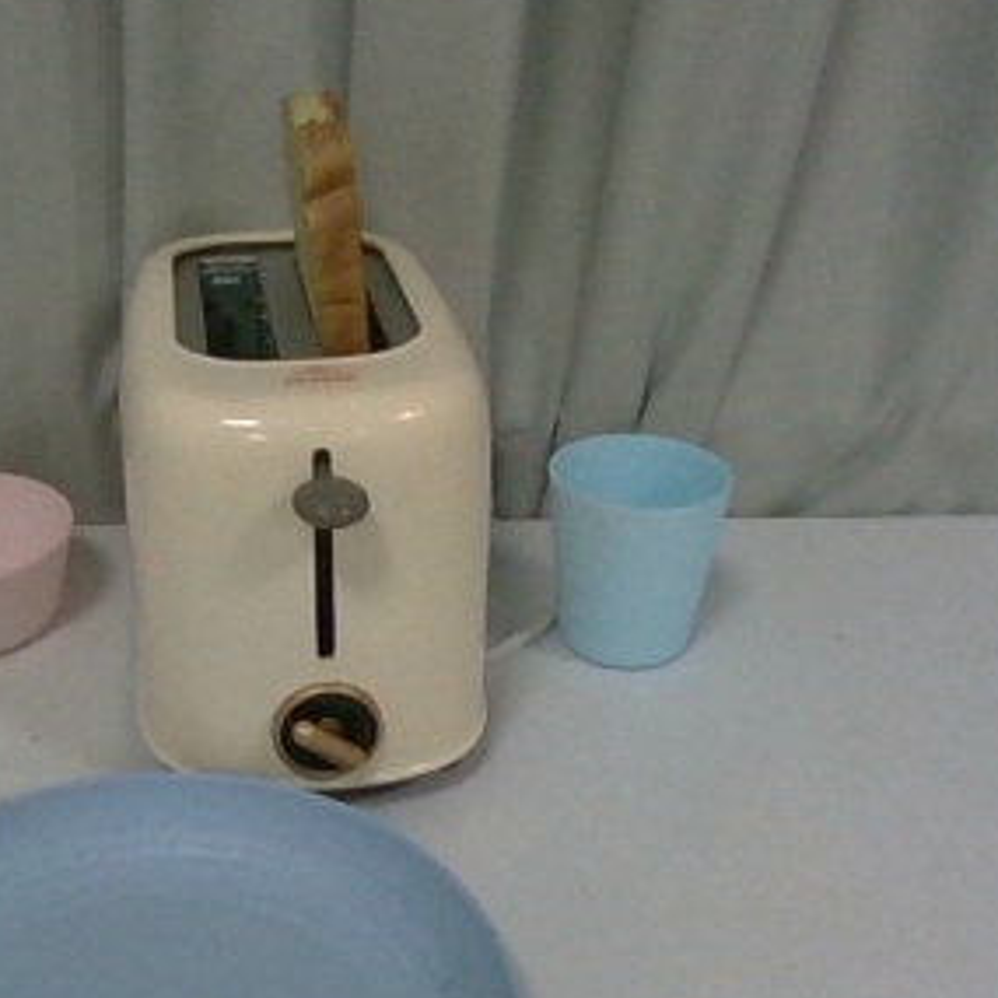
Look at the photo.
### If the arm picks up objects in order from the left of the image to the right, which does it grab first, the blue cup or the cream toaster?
the cream toaster

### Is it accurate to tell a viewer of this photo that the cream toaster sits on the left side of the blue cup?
yes

